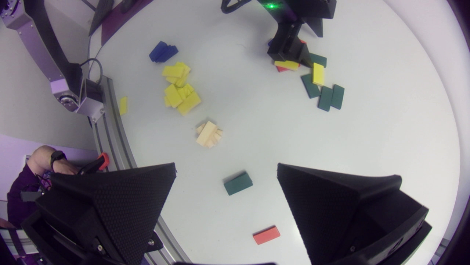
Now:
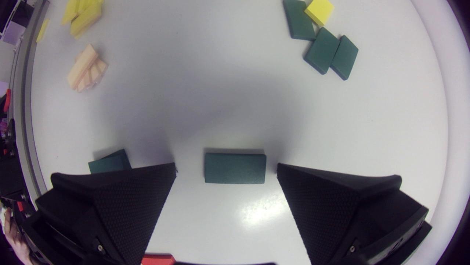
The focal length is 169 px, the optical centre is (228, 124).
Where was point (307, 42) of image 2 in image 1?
[317, 97]
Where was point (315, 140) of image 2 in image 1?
[332, 143]
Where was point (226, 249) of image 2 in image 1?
hidden
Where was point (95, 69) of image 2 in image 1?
[216, 134]
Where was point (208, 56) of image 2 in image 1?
[277, 119]
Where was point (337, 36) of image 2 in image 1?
[331, 87]
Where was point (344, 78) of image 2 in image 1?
[339, 108]
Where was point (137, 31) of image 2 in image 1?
[235, 111]
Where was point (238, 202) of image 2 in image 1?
hidden
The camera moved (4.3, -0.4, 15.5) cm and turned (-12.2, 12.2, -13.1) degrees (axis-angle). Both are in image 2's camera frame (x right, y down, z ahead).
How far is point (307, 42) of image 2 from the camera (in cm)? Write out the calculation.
In image 1: (317, 97)
Lens distortion: too large to triangulate
Depth: about 11.7 cm
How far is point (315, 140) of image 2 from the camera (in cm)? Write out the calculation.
In image 1: (332, 143)
Lens distortion: too large to triangulate
Depth: about 11.9 cm
